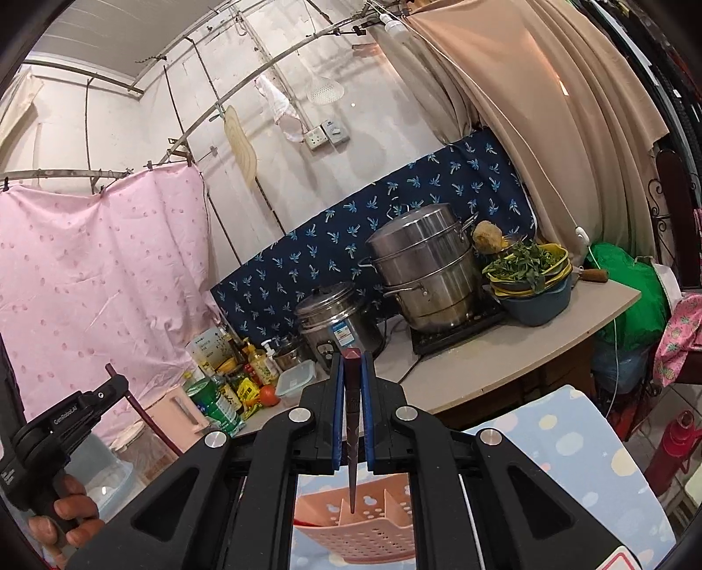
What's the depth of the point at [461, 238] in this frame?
0.674 m
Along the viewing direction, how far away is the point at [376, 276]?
1.083 m
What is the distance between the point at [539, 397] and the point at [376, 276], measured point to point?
0.751 m
